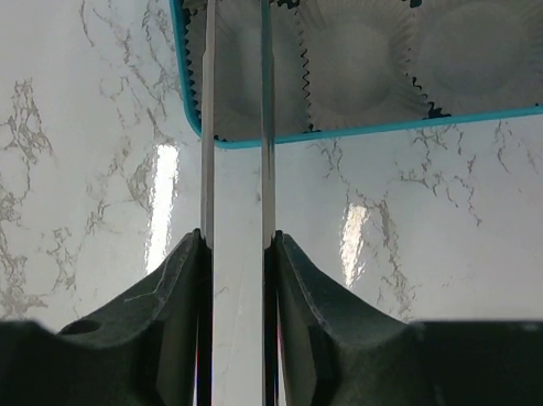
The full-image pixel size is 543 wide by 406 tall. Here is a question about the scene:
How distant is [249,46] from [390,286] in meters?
0.163

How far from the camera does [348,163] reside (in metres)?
0.251

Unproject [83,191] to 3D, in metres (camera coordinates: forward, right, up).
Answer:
(0.264, -0.119, 0.007)

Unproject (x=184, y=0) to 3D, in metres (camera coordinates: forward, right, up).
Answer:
(0.208, -0.044, 0.101)

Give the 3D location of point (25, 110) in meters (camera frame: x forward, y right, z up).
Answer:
(0.255, -0.153, 0.058)

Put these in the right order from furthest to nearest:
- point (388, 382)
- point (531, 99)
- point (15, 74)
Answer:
point (15, 74), point (531, 99), point (388, 382)

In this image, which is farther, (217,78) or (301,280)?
(217,78)

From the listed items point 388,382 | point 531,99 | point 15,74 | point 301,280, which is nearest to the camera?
point 388,382

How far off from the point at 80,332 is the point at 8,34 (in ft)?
0.834

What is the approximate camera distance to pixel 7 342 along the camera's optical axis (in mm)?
33

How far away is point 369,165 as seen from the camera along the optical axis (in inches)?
9.88

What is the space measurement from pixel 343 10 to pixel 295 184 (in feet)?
0.320

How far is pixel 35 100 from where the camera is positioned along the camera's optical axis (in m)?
0.254

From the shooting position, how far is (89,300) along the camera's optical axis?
279 millimetres

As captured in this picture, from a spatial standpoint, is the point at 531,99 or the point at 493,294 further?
the point at 493,294

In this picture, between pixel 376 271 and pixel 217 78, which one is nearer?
pixel 217 78

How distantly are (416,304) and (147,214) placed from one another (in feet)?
0.567

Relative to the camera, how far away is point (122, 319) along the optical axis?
3.04 inches

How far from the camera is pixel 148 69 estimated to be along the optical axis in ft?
0.808

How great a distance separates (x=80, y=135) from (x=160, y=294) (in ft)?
0.652

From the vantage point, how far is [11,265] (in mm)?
277

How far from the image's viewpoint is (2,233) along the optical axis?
273mm
